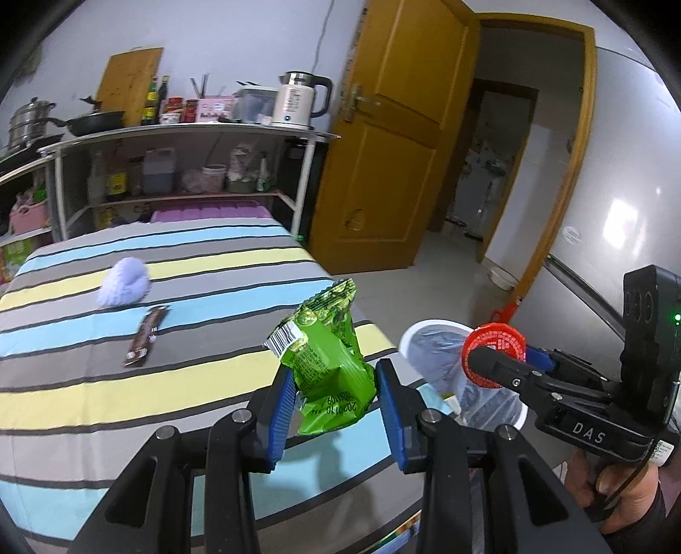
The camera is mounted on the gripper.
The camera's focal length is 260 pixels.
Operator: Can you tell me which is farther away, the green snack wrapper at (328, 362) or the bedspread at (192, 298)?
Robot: the bedspread
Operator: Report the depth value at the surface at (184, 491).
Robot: 51mm
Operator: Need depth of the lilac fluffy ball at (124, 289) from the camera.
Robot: 223mm
